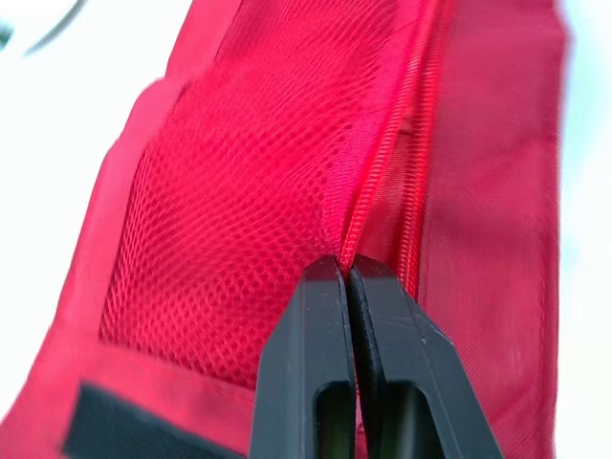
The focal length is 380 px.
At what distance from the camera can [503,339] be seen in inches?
4.28

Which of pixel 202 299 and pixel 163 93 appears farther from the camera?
pixel 163 93

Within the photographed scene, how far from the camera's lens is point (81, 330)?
141 mm

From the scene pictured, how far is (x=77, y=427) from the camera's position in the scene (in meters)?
0.131

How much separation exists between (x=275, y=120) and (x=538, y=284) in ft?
0.331

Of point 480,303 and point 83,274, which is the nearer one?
point 480,303

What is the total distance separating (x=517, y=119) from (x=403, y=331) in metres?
0.100

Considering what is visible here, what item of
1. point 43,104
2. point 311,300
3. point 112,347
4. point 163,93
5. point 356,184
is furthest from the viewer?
point 43,104

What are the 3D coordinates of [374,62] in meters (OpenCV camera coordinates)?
(0.022, -0.056, 0.125)

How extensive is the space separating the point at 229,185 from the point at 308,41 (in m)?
0.067

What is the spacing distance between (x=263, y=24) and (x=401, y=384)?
166mm

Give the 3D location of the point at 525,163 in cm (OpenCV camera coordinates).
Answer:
(7.3, -2.3, 12.4)

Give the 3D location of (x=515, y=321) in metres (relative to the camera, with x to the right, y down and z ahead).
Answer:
(0.061, 0.027, 0.110)

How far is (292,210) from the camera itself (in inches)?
4.61

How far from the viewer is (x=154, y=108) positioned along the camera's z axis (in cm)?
17.4

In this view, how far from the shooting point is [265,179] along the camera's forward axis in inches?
5.01

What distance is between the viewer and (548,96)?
0.127 m

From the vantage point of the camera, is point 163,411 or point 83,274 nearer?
point 163,411

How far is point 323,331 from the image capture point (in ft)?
0.212

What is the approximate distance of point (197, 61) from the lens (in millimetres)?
181

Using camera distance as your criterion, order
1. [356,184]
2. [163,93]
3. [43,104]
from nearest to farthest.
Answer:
[356,184] → [163,93] → [43,104]

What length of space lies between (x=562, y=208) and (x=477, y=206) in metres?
0.027

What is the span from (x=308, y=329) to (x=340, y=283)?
14mm
